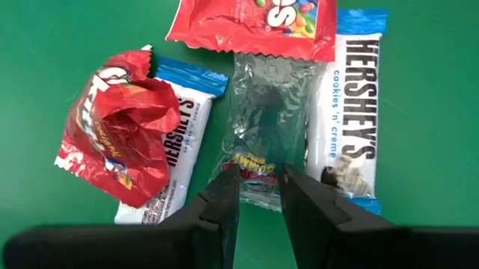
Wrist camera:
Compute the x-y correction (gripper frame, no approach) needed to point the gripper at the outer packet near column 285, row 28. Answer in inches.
Go 0.3 inches right and 2.4 inches up.
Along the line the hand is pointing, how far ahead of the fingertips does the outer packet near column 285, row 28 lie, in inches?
Roughly 0.4 inches ahead of the tips.
